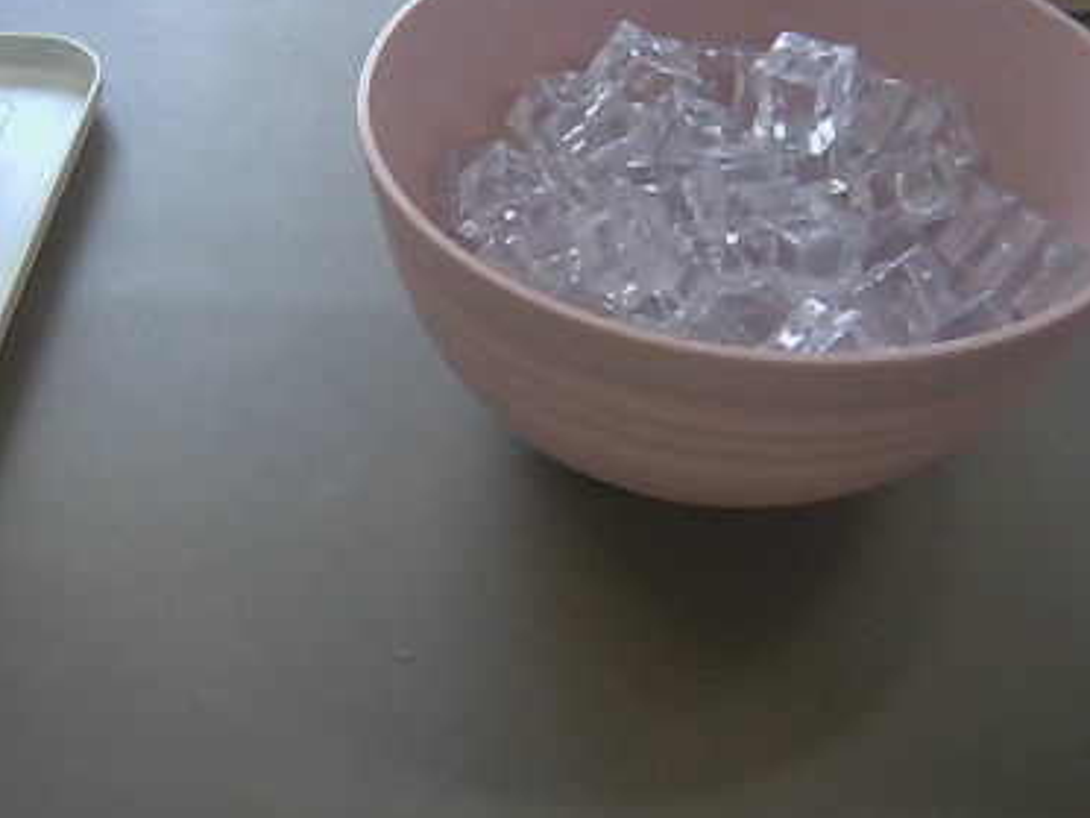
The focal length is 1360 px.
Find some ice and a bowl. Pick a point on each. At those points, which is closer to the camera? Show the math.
Ice: pixel (783, 197), depth: about 39.3 cm
Bowl: pixel (651, 411), depth: about 33.0 cm
Comparison: 33.0 < 39.3
Closer: bowl
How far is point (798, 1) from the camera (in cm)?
44.4
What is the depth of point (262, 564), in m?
0.381
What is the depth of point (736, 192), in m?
0.392
